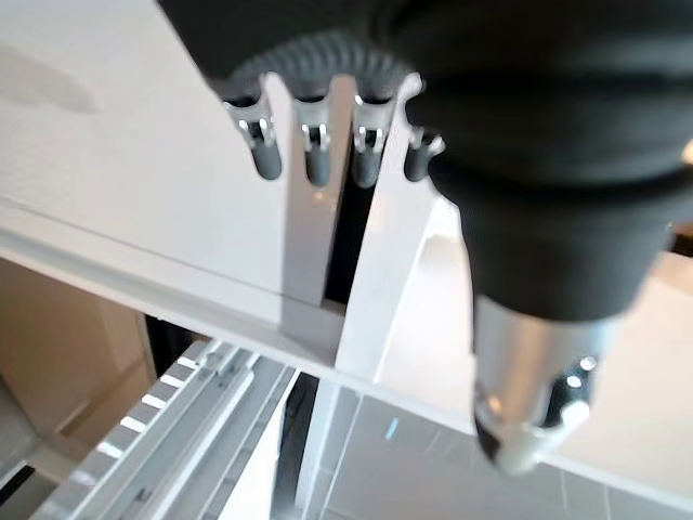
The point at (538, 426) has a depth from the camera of 7 cm.
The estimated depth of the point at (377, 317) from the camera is 31 cm.
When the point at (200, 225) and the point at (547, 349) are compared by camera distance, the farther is the point at (200, 225).
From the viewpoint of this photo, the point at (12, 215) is 41 cm away.
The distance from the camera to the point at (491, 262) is 6 cm.
